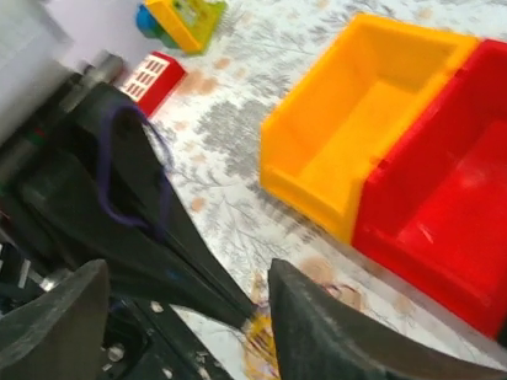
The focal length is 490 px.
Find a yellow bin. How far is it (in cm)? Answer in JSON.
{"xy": [384, 69], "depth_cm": 46.6}
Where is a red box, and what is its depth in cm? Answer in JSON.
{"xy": [471, 194], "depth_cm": 38.5}
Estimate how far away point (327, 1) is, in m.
0.596
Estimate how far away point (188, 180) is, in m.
0.585
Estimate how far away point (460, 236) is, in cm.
37.4
